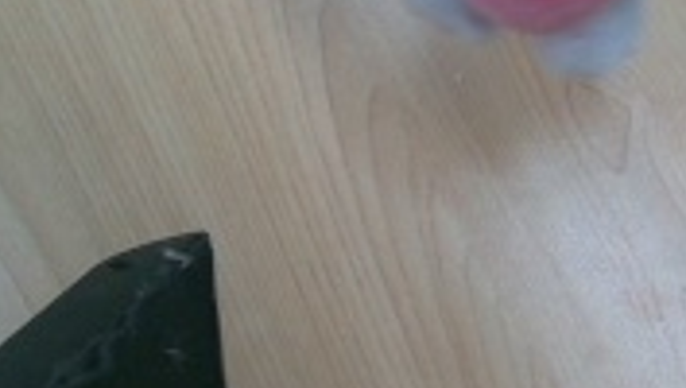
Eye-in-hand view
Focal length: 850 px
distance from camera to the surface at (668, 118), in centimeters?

23.4 cm

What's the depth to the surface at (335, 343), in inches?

9.3 in

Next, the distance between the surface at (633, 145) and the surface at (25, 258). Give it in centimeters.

17.3 cm

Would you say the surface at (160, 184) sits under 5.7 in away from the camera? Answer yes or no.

no

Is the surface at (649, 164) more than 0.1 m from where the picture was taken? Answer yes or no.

yes

